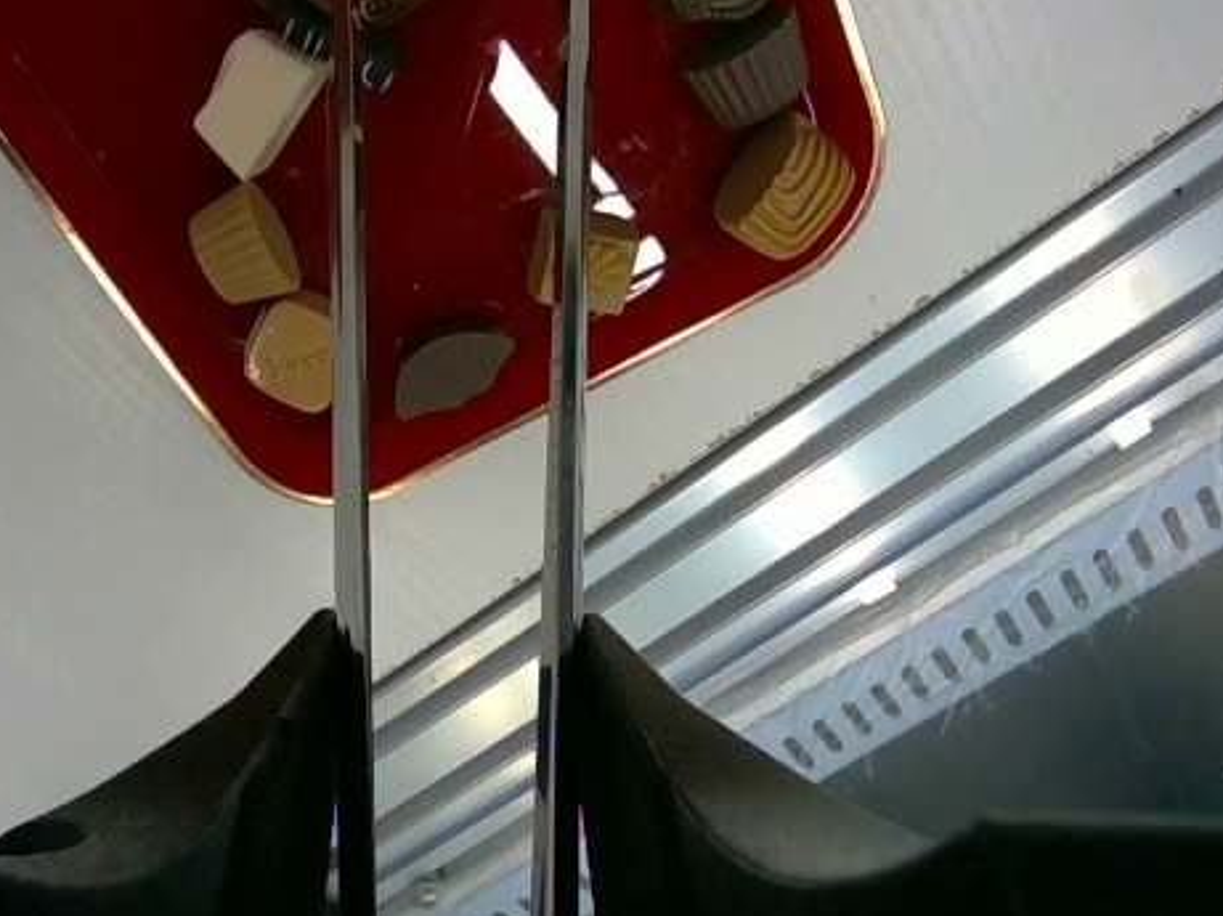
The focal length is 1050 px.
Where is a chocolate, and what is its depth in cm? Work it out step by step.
Location: (746, 70)
Endpoints: (698, 96), (801, 47)
Apparent size = sqrt((801 - 698)^2 + (96 - 47)^2) = 114 px
Physical size ≈ 2.3 cm
Distance from the camera = focal length * physical size / apparent size = 1050 * 2.3 / 114 = 21.2 cm
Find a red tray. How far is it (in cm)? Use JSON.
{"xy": [72, 1], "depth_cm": 21.7}
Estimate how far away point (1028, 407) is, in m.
0.288
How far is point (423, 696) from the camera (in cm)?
32.2
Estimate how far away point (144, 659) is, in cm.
30.5
